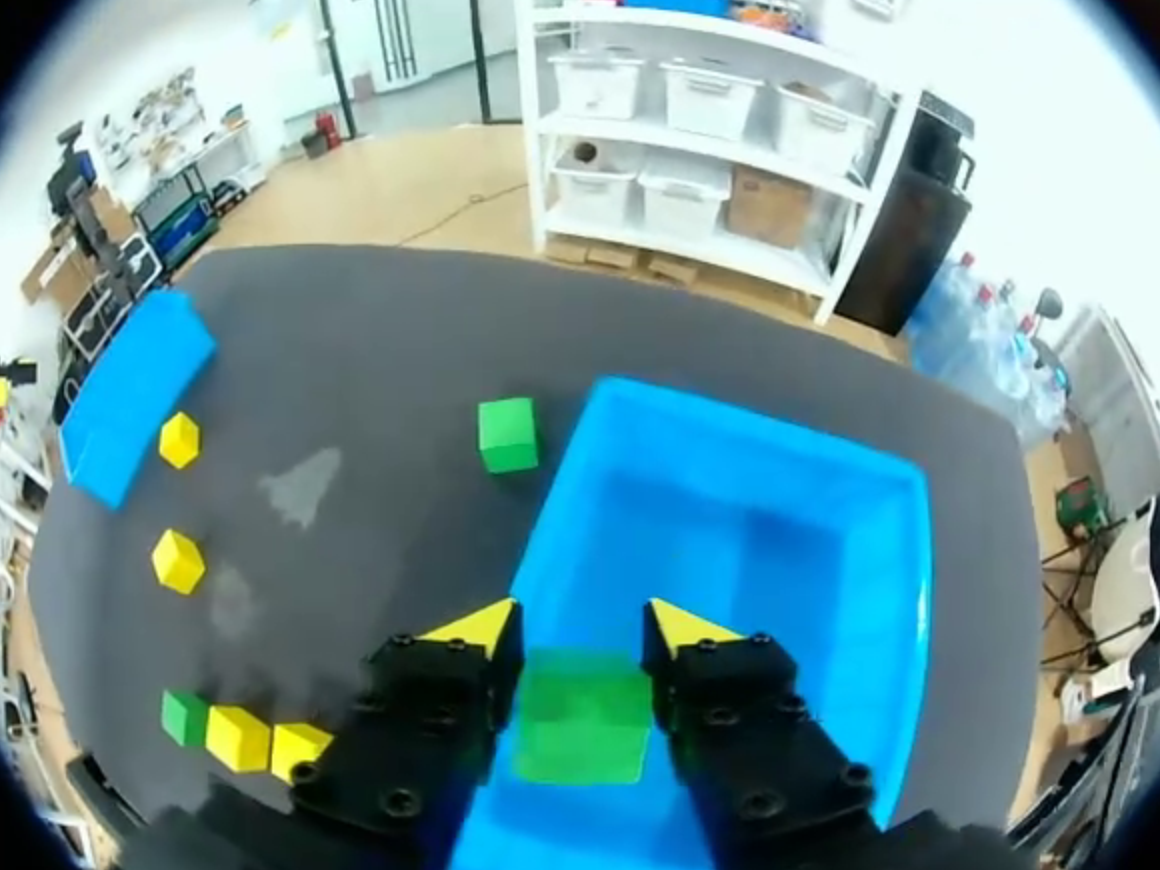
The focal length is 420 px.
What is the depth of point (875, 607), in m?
0.169
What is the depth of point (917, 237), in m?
0.957
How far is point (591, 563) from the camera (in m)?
0.213
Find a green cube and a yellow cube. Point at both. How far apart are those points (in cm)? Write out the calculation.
Green cube: at (507, 421), depth ≈ 22.6 cm
Yellow cube: at (297, 741), depth ≈ 13.1 cm
Offset in the image plane ≈ 18.8 cm
Depth offset = 22.6 − 13.1 = 9.5 cm
Straight-line distance = √(offset in the image plane² + depth offset²) = √(18.8² + 9.5²) = 21.1 cm
